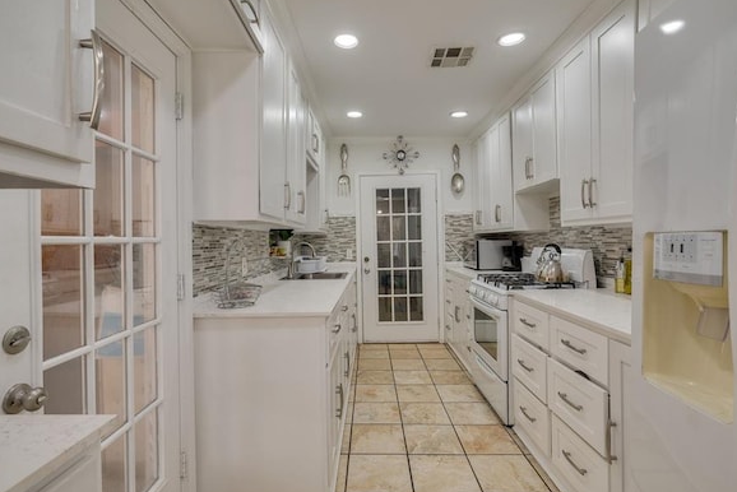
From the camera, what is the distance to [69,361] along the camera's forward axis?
999mm

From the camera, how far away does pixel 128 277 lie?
4.12 feet

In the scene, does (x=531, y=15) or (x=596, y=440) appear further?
(x=531, y=15)

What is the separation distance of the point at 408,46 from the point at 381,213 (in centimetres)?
229

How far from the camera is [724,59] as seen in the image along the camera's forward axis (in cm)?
68

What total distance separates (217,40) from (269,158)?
53 centimetres

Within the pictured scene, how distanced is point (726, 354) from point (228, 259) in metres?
2.15

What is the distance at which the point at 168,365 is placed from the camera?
4.78ft

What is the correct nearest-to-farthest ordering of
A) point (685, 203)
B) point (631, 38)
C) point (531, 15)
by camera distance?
1. point (685, 203)
2. point (631, 38)
3. point (531, 15)

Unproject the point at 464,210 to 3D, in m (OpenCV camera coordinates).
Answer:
(1.16, -0.42, 4.41)

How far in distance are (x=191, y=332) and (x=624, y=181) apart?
2.12 m

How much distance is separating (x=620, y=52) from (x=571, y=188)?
2.38 ft

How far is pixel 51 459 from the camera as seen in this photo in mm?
476

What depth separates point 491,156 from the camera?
369 cm

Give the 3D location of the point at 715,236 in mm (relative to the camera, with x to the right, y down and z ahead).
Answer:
(665, -18, 705)

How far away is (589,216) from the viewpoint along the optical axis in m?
2.03

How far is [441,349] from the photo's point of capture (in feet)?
13.4

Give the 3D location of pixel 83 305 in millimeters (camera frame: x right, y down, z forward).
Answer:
(-839, 175, 1069)

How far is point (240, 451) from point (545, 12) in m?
2.67

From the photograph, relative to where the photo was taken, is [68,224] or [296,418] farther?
[296,418]

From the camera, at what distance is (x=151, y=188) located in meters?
1.40

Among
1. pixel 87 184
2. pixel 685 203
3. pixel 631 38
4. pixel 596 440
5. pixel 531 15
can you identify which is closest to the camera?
pixel 87 184

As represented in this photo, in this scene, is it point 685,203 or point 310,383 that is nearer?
point 685,203
